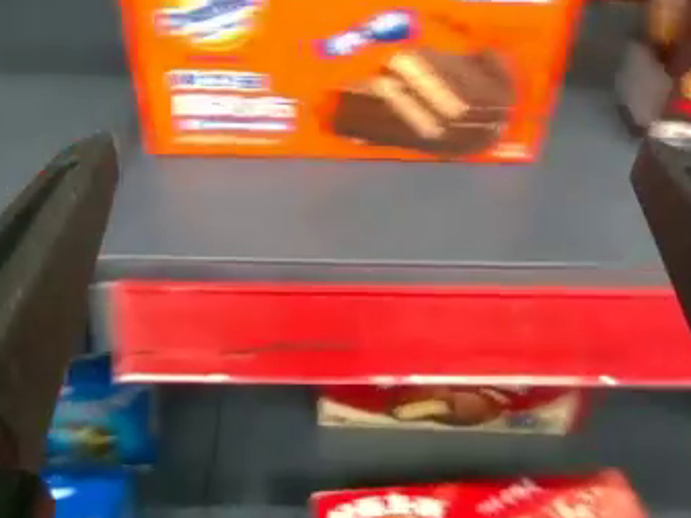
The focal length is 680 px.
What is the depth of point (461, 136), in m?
0.29
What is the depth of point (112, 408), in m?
0.54
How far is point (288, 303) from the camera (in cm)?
24.7
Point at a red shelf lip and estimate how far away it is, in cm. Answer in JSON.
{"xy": [204, 331], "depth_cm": 24.7}
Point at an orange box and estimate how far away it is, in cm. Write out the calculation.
Pixel: (346, 35)
Endpoints: (124, 28), (570, 39)
Span in the image = √((570 - 124)² + (39 - 28)²) = 446 px
True span ≈ 17.1 cm
Depth = focal length · true span / span in the image = 680 · 17.1 / 446 = 26.1 cm
